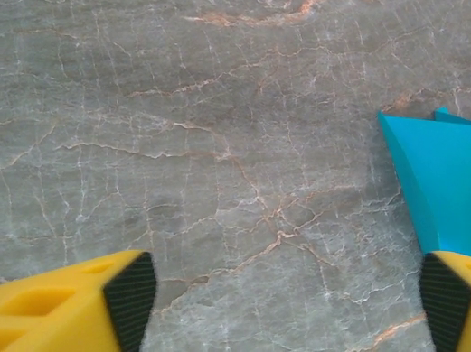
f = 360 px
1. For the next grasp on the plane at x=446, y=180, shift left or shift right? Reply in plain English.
For the plane at x=446, y=180, it's right.
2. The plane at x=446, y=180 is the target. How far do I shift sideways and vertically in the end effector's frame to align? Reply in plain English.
The gripper should go 11.6 cm to the right and 7.1 cm down.
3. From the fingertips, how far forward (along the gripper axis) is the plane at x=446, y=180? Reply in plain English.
Looks like 15.3 cm.
